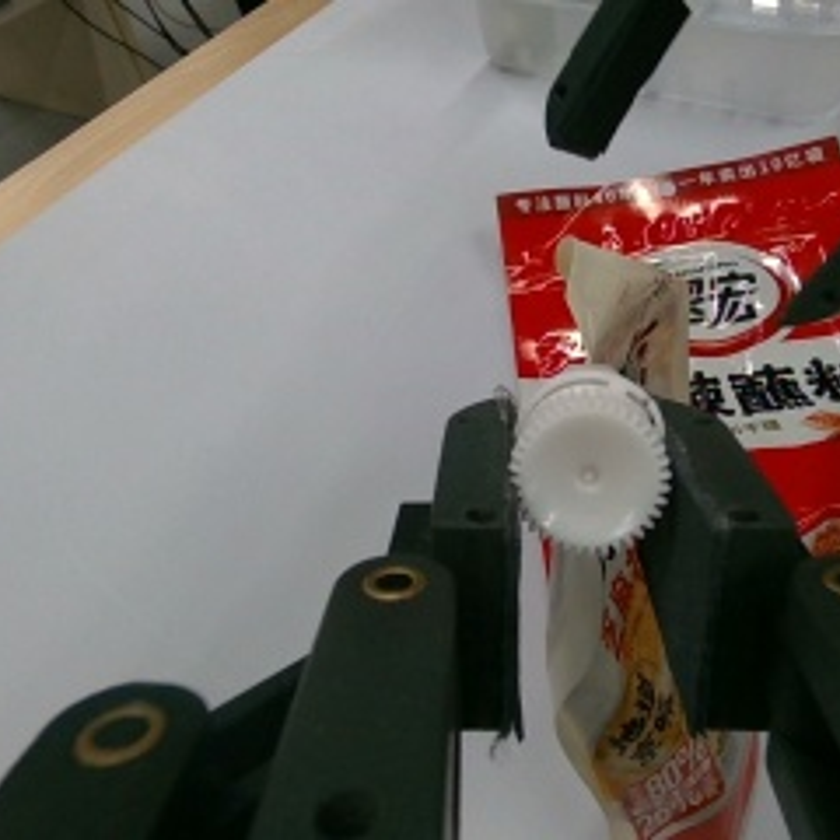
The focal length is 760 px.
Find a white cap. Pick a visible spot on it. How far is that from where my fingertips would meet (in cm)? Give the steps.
Where the fingertips would meet: at (565, 470), depth ~ 11.4 cm
White cap: at (589, 463), depth ~ 9.3 cm
Forward = object depth - fingertip depth = 9.3 - 11.4 = -2.1 cm
Right of the fingertips ~ 0.1 cm
Down from the fingertips ~ -0.2 cm
Distance = sqrt(forward**2 + right**2 + down**2) = sqrt((-2.1)**2 + 0.1**2 + (-0.2)**2) = 2.1 cm
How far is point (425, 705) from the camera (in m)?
0.06
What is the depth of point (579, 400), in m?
0.09
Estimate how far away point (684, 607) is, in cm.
8.6
